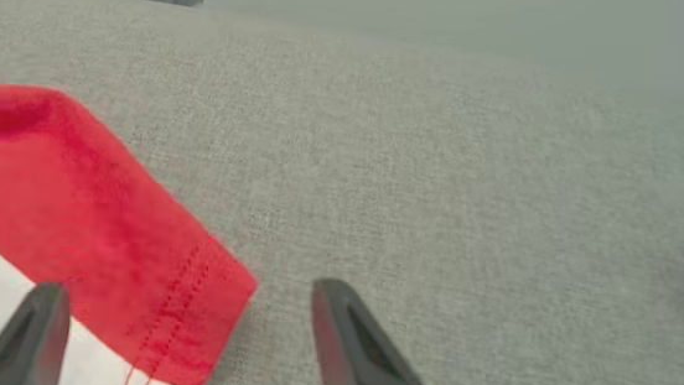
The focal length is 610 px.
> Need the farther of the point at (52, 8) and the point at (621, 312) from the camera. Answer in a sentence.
As for the point at (52, 8) and the point at (621, 312), the farther away is the point at (52, 8).
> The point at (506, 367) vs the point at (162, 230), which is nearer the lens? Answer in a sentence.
Comparing how far the point at (506, 367) and the point at (162, 230) are from the camera, the nearer is the point at (162, 230).
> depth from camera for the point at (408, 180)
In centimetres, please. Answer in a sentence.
The distance from the camera to the point at (408, 180) is 24.9 cm.
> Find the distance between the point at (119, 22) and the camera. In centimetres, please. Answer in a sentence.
The range from the camera to the point at (119, 22) is 31.8 cm.
